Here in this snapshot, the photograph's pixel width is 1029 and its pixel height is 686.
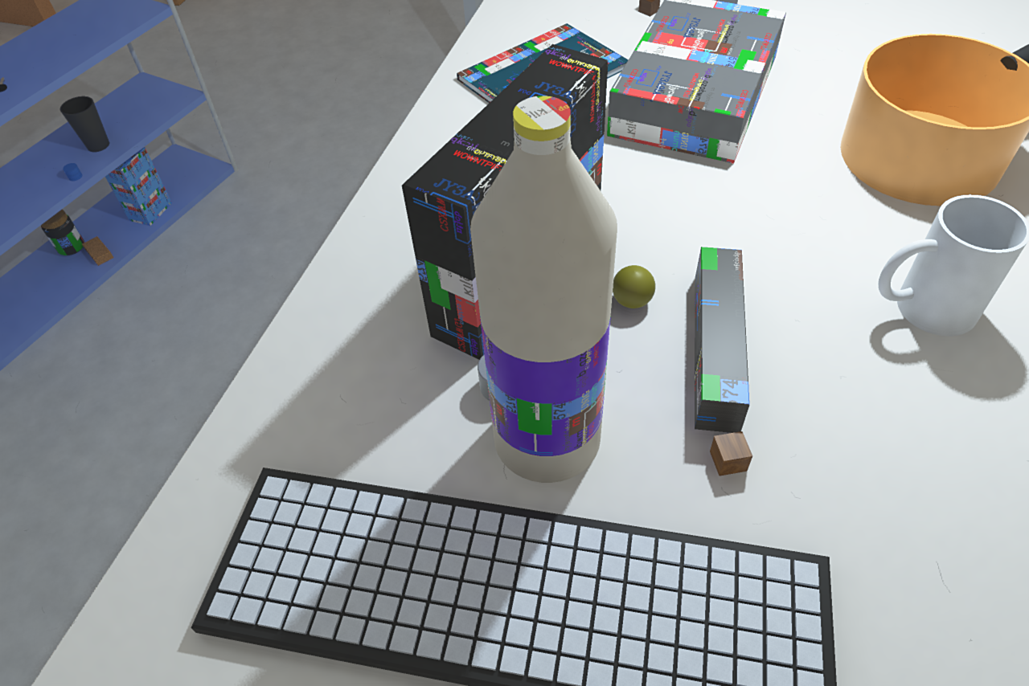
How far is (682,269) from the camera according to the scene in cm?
76.7

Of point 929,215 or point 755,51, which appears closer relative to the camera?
point 929,215

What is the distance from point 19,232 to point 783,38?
1462mm

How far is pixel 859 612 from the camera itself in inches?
21.67

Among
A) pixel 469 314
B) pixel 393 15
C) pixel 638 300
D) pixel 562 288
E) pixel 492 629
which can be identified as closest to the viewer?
pixel 562 288

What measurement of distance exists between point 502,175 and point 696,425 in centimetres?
30.3

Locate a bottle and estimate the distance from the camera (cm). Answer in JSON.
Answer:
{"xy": [545, 298], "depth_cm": 45.9}

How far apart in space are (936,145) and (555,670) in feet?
1.977

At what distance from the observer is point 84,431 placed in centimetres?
154.7

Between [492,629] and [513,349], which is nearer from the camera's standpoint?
[513,349]

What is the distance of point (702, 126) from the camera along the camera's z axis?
847 millimetres

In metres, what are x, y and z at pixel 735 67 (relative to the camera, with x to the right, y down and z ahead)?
(0.246, -0.306, 0.878)

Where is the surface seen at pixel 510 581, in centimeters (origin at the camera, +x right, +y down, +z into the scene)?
(-0.3, 16.9, 55.7)

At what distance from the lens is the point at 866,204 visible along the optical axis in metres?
0.816

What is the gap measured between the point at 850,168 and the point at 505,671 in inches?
25.16

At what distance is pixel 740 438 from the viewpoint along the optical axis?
617mm

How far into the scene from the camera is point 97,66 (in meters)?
2.404

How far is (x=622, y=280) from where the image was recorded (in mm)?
713

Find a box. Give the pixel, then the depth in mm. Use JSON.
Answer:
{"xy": [720, 341], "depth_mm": 655}
